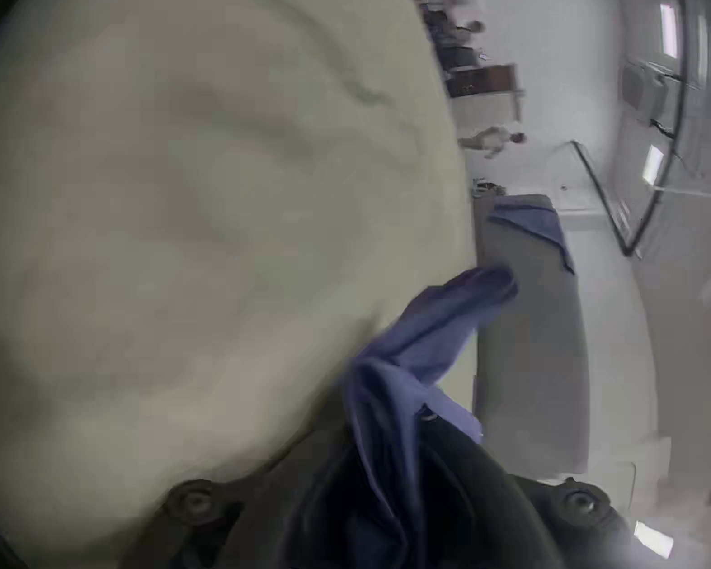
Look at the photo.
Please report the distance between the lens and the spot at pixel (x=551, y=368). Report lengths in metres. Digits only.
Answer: 0.79
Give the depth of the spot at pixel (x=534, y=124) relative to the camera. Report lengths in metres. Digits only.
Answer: 4.99
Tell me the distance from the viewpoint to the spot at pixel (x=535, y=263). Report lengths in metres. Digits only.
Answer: 1.03
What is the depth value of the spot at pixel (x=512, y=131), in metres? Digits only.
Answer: 5.47
